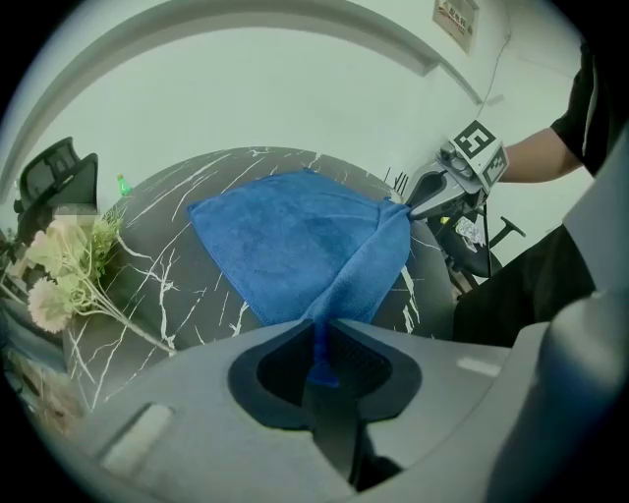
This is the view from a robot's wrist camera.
What's the range from the camera to the spot at (225,124) (centimeters)? Number only.
58.2
Find the depth of the spot at (200,140). (Unit: centimeters) Number only.
59.4
How far apart are the spot at (301,228) and the spot at (225,124) in real space, point to point (centimeters)? Number only.
88.0
Between the spot at (446,189) and the spot at (199,283), which is at greater depth?
spot at (446,189)
Which is the far one, the spot at (301,228) or the spot at (300,251)?
spot at (301,228)
